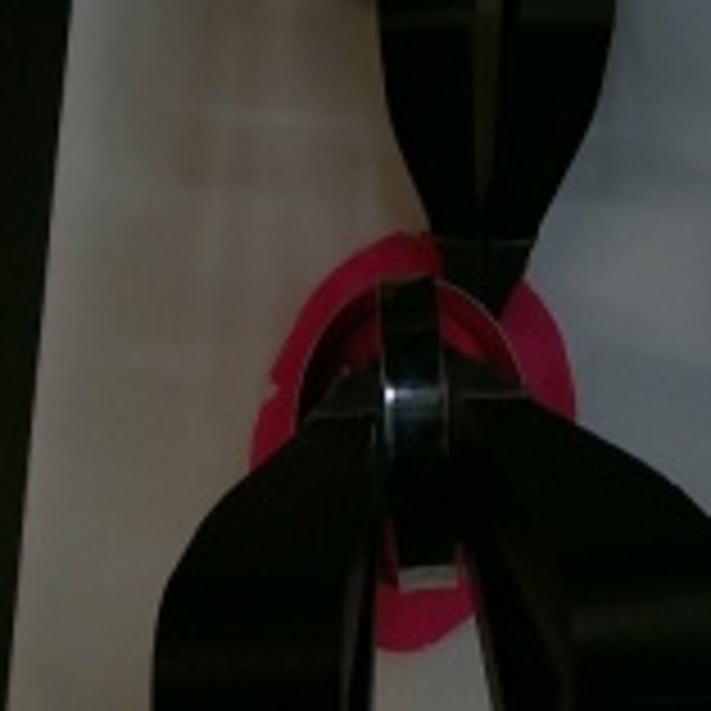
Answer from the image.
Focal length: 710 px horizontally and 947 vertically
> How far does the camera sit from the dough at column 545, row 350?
Close to 20.1 centimeters.
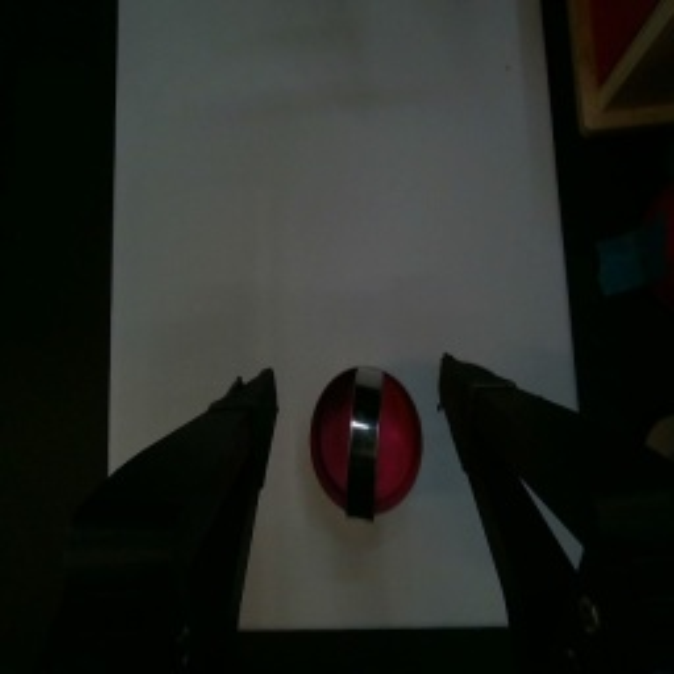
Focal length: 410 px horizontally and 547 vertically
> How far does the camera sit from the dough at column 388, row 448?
Close to 21.4 centimeters.
